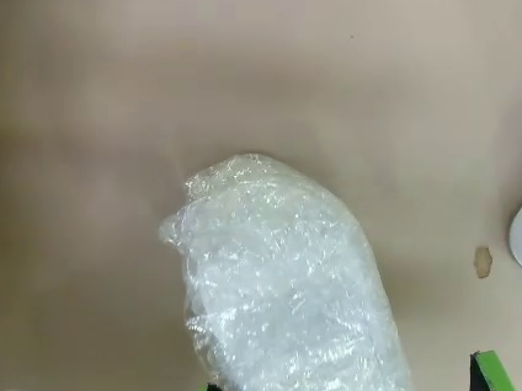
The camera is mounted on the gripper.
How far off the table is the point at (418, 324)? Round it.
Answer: It's 0 cm up.
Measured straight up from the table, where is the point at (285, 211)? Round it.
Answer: Its height is 7 cm.
